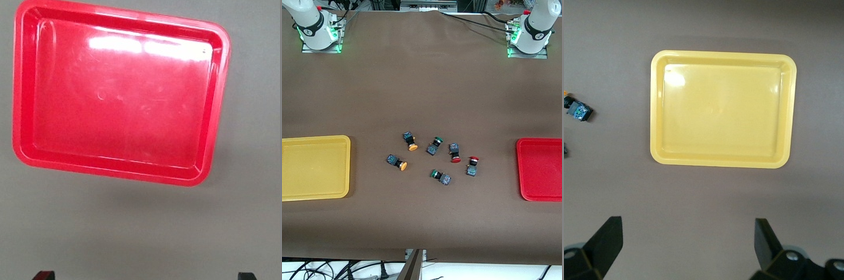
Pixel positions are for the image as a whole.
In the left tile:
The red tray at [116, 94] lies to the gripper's left.
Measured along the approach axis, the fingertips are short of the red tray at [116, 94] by 36.7 centimeters.
